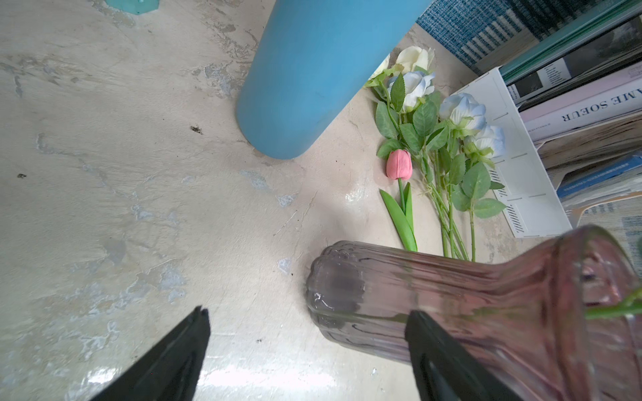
**Question:** Reading the photo as a north-up map, which of the pink bloom or the blue vase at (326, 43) would you reach first when walking in from its southern edge?
**Answer:** the pink bloom

**Question:** Would shifting the gripper slightly rightward, as seen by the camera, bring it nearer to the pink bloom?
**Answer:** yes

**Question:** In an image editor, if I drag the gripper horizontally until it overlaps the pink bloom, which direction, left or right, do I drag?
**Answer:** right

